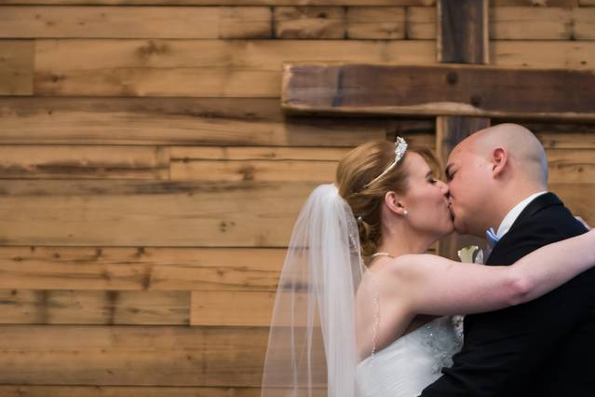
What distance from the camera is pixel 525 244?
2.14 m

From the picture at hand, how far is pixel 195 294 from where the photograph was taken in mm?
3140

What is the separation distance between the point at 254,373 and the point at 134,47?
1.30 metres

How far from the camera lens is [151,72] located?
3.28 m

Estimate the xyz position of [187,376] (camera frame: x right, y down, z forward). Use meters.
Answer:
(-0.40, 0.64, 3.09)

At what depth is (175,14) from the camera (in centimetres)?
330

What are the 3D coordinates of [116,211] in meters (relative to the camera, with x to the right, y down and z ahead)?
(-0.67, 0.05, 3.21)

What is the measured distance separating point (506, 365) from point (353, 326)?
0.47 metres

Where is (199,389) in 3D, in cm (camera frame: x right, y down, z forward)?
(-35, 69, 309)

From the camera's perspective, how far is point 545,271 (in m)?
2.03

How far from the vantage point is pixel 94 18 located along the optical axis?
3327mm

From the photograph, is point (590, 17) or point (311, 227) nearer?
point (311, 227)

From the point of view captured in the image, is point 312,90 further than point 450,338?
Yes

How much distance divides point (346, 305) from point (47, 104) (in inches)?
62.3

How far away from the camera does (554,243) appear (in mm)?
2099

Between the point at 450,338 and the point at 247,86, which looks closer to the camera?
the point at 450,338

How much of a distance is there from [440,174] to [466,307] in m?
0.62

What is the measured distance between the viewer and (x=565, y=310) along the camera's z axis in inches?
80.8

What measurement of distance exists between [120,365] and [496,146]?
1.59 metres

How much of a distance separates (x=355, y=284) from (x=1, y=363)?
4.84 ft

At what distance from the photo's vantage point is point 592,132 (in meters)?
3.15
